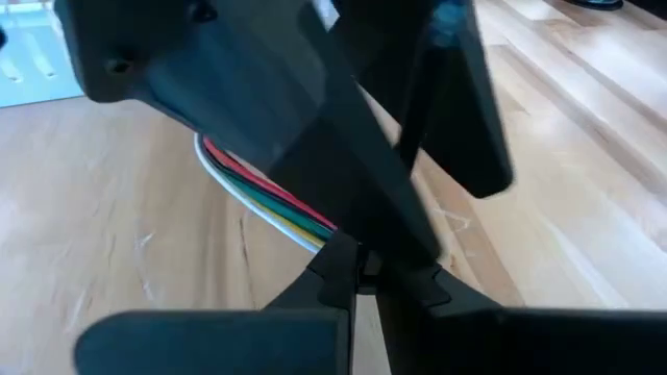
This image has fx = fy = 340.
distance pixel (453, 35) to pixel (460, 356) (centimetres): 7.1
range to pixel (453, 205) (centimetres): 15.5
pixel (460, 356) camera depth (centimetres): 4.6
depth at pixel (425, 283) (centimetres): 6.8
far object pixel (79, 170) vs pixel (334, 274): pixel (79, 170)
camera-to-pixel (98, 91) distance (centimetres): 6.9
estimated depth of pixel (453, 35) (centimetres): 8.2
